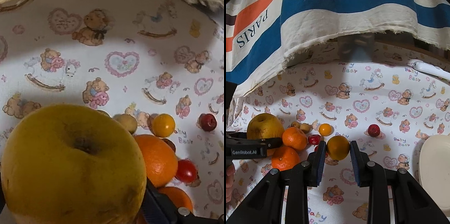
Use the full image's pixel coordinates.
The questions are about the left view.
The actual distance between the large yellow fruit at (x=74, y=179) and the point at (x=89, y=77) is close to 12.9 centimeters.
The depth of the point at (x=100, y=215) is 6.2 centimeters.
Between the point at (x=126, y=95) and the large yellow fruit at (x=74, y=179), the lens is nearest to the large yellow fruit at (x=74, y=179).
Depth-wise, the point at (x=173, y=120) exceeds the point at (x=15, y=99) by 3.7 centimeters.
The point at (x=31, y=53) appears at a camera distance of 14.0 centimeters.
